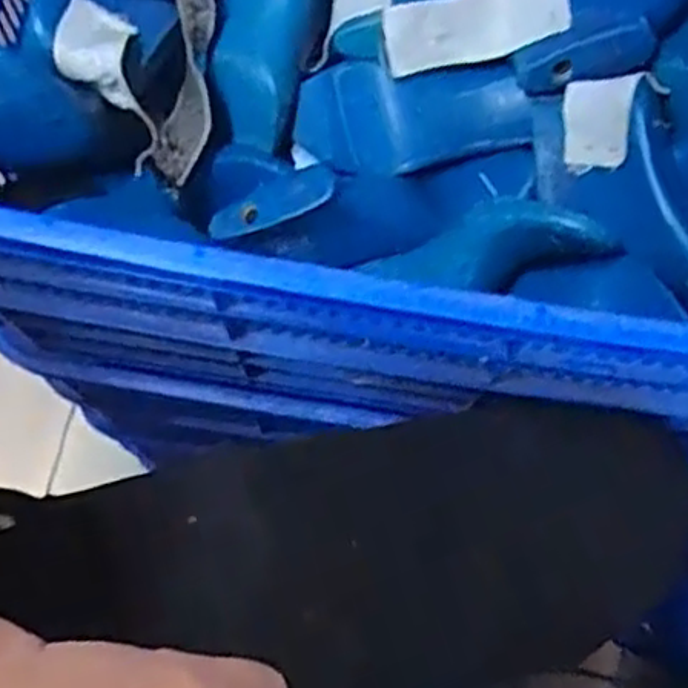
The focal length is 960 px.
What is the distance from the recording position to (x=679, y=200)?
2.100 ft

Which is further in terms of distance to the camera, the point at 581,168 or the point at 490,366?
the point at 581,168

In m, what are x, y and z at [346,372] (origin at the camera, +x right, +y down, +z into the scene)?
(0.001, 0.019, 0.649)

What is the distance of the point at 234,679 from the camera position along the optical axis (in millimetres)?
316

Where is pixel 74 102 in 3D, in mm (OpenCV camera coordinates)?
(-179, -161, 638)

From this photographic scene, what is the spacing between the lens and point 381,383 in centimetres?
65.9

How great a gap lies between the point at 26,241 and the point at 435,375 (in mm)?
263

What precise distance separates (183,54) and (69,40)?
0.343 feet

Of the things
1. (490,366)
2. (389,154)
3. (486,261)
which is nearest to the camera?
(490,366)

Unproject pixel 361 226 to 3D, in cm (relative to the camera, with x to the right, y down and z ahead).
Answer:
(1.2, -8.3, 67.6)

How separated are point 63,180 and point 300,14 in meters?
0.22

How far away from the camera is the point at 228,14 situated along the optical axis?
0.71 metres

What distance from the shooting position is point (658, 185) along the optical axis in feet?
2.04

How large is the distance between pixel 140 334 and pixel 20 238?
0.18 meters

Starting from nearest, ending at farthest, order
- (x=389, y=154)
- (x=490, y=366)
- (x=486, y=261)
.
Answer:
(x=490, y=366)
(x=486, y=261)
(x=389, y=154)

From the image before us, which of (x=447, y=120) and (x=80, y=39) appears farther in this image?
(x=447, y=120)

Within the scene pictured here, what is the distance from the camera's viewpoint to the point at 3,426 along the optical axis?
1.51 meters

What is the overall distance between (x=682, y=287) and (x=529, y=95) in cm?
17.7

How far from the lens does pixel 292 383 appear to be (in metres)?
0.71

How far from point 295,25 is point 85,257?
0.35 metres

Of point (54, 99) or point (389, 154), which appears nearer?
point (54, 99)

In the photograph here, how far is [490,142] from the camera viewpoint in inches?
27.90

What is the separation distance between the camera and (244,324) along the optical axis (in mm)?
583
